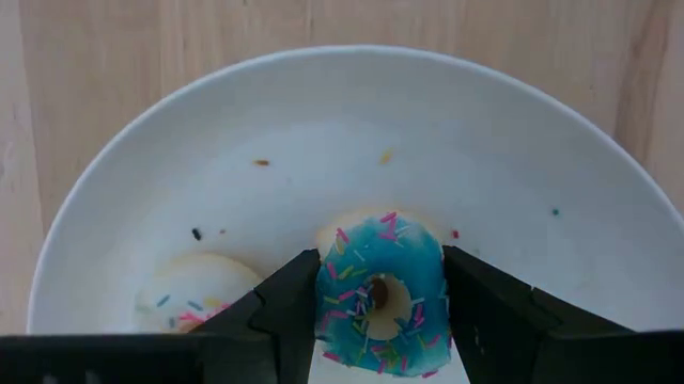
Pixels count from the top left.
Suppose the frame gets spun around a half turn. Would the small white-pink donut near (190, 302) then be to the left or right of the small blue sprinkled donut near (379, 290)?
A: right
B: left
A
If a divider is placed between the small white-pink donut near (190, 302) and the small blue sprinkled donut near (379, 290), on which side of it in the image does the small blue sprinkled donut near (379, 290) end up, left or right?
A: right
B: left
A
